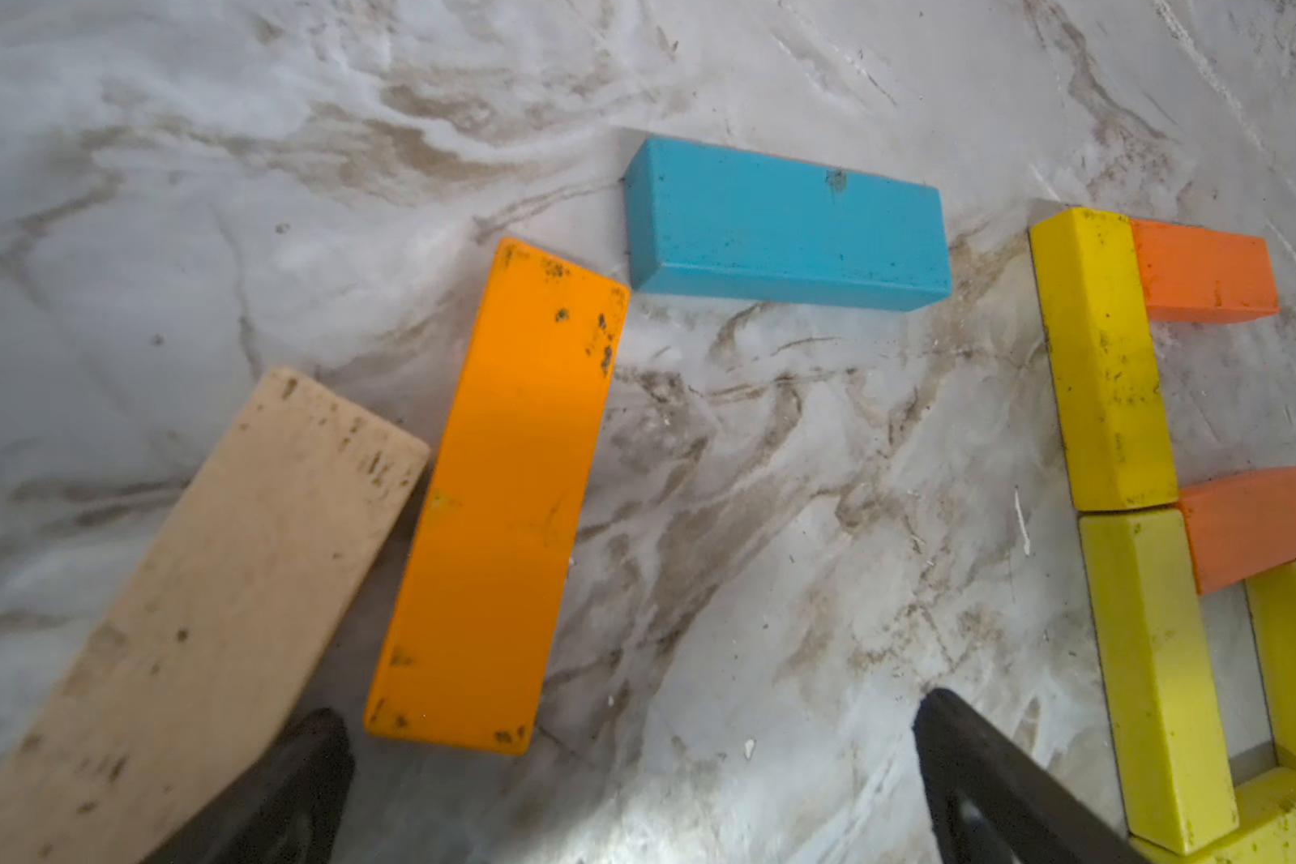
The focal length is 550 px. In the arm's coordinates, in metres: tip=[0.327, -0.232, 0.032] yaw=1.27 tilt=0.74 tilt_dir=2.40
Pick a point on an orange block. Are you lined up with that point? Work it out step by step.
Orange block: at (1207, 276)
Spot straight below the gripper: (577, 699)
Gap right in the image: about 0.228 m
Gap up in the image: about 0.116 m
Image right, in the arm's axes = (cos(yaw), sin(yaw)) = (cos(1.27), sin(1.27)) = (0.296, 0.955)
Image up, in the arm's axes = (-sin(yaw), cos(yaw)) = (-0.955, 0.296)
Move = gap right * image right + gap up * image up = 0.228 * (0.296, 0.955) + 0.116 * (-0.955, 0.296) = (-0.043, 0.252) m
Target = tip + move = (0.327, -0.232) + (-0.043, 0.252) = (0.284, 0.020) m
Distance to move = sqrt((-0.043)^2 + 0.252^2) = 0.256 m
Lined up (within 0.02 m)? 0.256 >= 0.02, so no
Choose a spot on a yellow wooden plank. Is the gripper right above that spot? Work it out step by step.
Yellow wooden plank: at (1164, 709)
Spot straight below the gripper: (577, 699)
Gap right in the image: about 0.173 m
Gap up in the image: about -0.015 m
Image right, in the arm's axes = (cos(yaw), sin(yaw)) = (cos(1.27), sin(1.27)) = (0.296, 0.955)
Image up, in the arm's axes = (-sin(yaw), cos(yaw)) = (-0.955, 0.296)
Move = gap right * image right + gap up * image up = 0.173 * (0.296, 0.955) + (-0.015) * (-0.955, 0.296) = (0.066, 0.161) m
Target = tip + move = (0.327, -0.232) + (0.066, 0.161) = (0.393, -0.071) m
Distance to move = sqrt(0.066^2 + 0.161^2) = 0.174 m
Lined up (within 0.02 m)? 0.174 >= 0.02, so no
